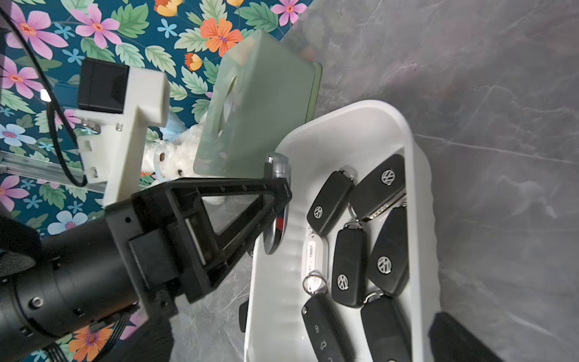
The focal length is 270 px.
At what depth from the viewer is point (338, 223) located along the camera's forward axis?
10.98 inches

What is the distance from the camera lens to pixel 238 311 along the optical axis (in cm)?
37.2

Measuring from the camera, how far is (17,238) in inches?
4.95

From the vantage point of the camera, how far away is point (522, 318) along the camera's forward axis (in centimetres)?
16.1

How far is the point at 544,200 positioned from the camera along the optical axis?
0.545 feet

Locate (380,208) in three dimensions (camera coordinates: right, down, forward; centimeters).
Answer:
(8.0, 2.3, 23.4)

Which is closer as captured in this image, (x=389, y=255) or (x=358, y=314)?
(x=389, y=255)

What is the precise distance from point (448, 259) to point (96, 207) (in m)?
0.875

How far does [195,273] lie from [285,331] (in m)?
0.169

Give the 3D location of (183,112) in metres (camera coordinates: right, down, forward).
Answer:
(-0.248, -0.151, 0.624)

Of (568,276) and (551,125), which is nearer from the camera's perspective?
(568,276)

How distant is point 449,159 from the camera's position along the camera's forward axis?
0.214 m

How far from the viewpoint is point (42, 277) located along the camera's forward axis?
127mm

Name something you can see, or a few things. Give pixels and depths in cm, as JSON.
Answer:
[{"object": "stored keys", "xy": [349, 269], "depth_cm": 23.7}]

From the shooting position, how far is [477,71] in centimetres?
21.3

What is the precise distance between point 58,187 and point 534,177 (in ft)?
3.119

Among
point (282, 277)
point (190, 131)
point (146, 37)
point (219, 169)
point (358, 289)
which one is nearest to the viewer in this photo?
point (358, 289)

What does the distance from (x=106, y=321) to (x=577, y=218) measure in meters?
0.267
